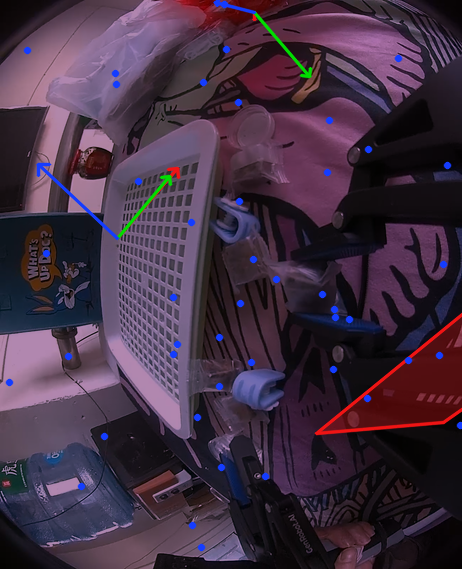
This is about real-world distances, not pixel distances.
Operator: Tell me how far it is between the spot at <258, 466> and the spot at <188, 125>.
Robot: About 273 millimetres
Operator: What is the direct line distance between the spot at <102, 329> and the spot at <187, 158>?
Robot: About 484 millimetres
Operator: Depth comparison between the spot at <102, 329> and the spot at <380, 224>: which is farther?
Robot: The spot at <102, 329>
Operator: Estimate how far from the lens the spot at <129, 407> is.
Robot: About 494 millimetres
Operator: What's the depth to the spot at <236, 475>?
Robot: About 140 millimetres
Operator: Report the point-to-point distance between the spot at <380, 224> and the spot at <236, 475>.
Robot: About 210 millimetres
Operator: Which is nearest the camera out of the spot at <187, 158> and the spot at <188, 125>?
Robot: The spot at <188, 125>
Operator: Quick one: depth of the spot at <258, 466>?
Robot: About 119 millimetres
